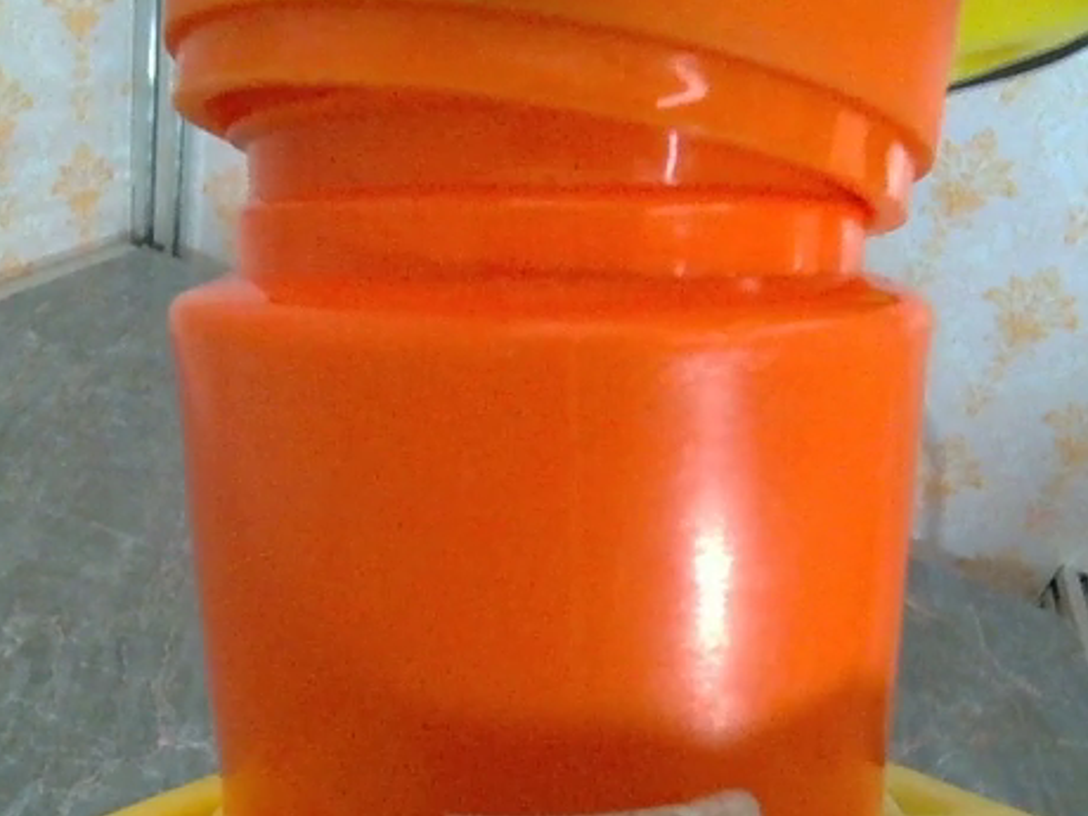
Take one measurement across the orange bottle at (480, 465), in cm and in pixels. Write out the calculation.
Real size: about 4.5 cm
Endpoints: (188, 465), (914, 465)
Size in the image = 914 - 188 = 726 px
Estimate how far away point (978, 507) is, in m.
0.65
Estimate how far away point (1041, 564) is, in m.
0.65
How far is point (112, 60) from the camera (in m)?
0.65
